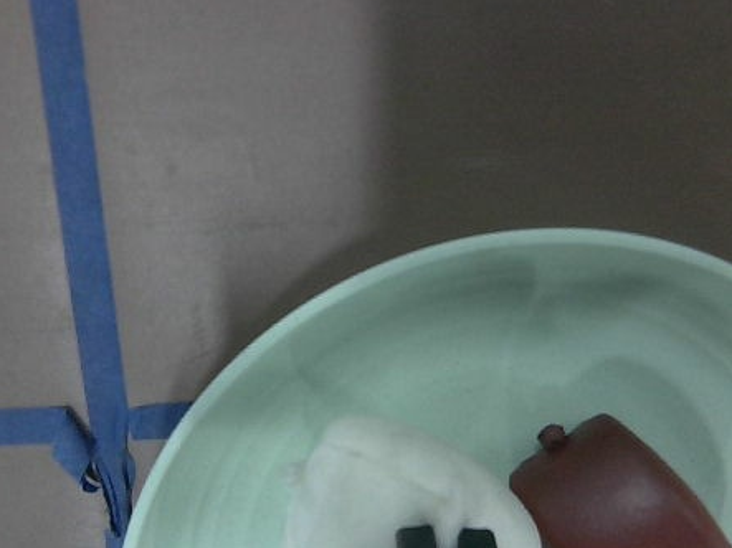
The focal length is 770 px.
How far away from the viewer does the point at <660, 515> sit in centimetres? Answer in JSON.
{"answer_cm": 17}
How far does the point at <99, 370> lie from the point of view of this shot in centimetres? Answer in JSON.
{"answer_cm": 19}
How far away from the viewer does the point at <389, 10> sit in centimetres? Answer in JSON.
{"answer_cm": 18}
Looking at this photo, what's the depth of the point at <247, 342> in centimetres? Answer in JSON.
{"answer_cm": 19}
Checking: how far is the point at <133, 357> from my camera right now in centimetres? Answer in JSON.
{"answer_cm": 19}
